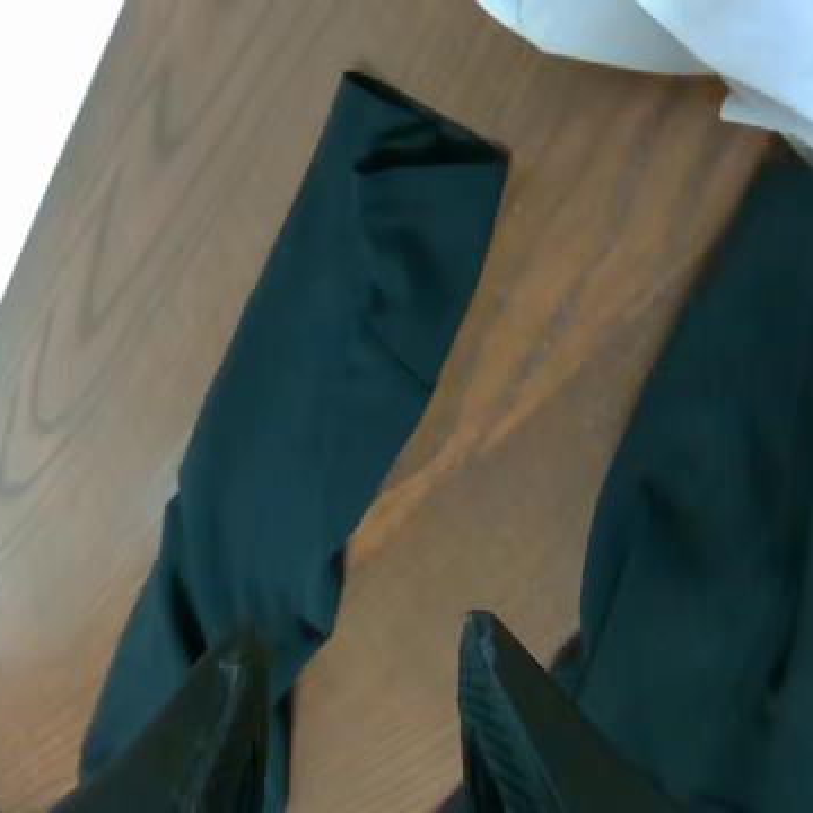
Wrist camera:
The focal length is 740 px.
The along-axis distance from the fingertips to the small black garment located at 355,308 works out to 22.6 cm.
